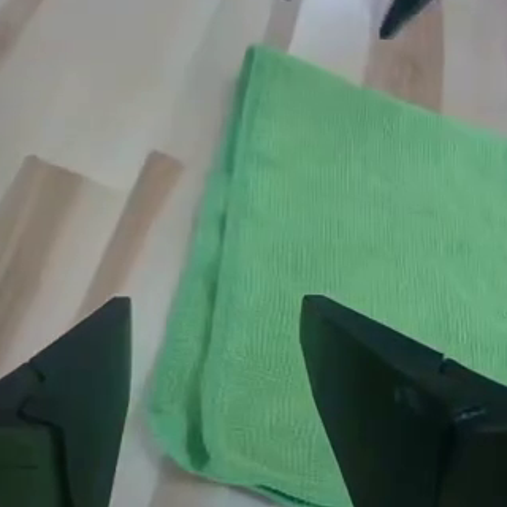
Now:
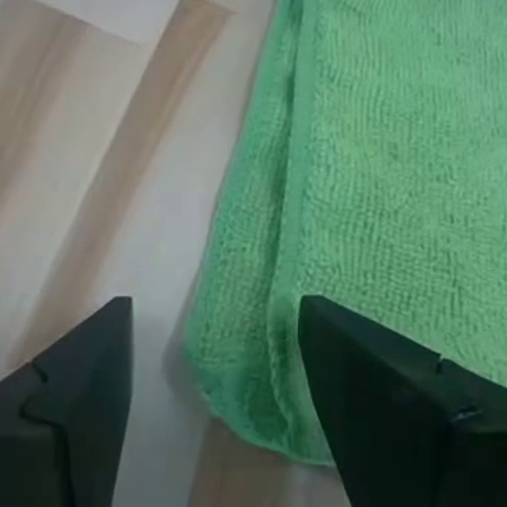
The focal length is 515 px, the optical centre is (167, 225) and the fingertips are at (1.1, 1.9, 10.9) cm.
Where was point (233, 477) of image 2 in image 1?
[177, 498]
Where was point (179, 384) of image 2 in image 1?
[142, 434]
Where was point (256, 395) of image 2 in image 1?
[193, 440]
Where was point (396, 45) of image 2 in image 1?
[300, 187]
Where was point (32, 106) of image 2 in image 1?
[45, 240]
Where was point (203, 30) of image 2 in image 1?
[164, 179]
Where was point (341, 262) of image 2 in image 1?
[253, 348]
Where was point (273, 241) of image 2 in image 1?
[207, 334]
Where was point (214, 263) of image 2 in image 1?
[168, 350]
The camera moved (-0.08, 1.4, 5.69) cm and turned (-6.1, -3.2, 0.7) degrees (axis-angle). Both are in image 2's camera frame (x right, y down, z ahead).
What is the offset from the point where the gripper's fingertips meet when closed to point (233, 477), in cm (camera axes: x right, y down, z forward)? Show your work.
Same point in image 1: (177, 498)
Lens distortion: small
With the camera's turn undone = (177, 498) rotated by (6.1, 3.2, -0.7) degrees = (208, 432)
Disparity in y = 432 - 477 = -45 px
Pixels from centre = 432 - 225 = 207 px
Depth = (focal length × move down - pixels from centre × move ahead) / disparity = (515 × 1.4 - 207 × 5.69) / (-45) = (721 - 1177.83) / (-45) = -456.83 / (-45) = 10.2 cm
Right of the camera = (x - centre x) × depth / focal length = (233 - 167) × 10.2 / 515 = 1.3 cm
Down from the camera = (y - centre y) × depth / focal length = (477 - 225) × 10.2 / 515 = 5.0 cm
Offset = (right, down, depth) - fingertips = (1.3, 5.0, 10.2) - (1.1, 1.9, 10.9) = (0.2, 3.1, -0.7) cm
Would closing now pinch that exact spot? no
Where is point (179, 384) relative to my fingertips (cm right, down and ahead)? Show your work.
Same point in image 1: (142, 434)
Lens distortion: small
With the camera's turn undone = (142, 434) rotated by (6.1, 3.2, -0.7) degrees = (173, 372)
Disparity in y = 372 - 384 = -12 px
Pixels from centre = 372 - 225 = 147 px
Depth = (focal length × move down - pixels from centre × move ahead) / disparity = (515 × 1.4 - 147 × 5.69) / (-12) = (721 - 836.43) / (-12) = -115.43 / (-12) = 9.6 cm
Right of the camera = (x - centre x) × depth / focal length = (179 - 167) × 9.6 / 515 = 0.2 cm
Down from the camera = (y - centre y) × depth / focal length = (384 - 225) × 9.6 / 515 = 3.0 cm
Offset = (right, down, depth) - fingertips = (0.2, 3.0, 9.6) - (1.1, 1.9, 10.9) = (-0.9, 1.1, -1.3) cm
Would closing now pinch that exact spot? yes
